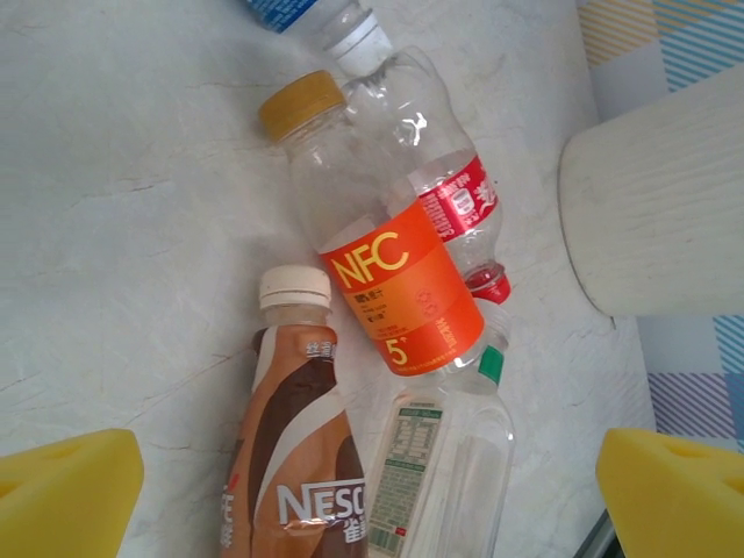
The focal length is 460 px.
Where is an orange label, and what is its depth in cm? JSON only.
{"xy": [396, 276], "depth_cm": 20.8}
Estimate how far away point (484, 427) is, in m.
0.233
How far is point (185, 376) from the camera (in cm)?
18.8
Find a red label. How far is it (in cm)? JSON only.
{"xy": [463, 200], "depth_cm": 24.5}
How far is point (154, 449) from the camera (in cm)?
17.6
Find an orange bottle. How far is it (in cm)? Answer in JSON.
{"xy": [293, 496], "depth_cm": 15.8}
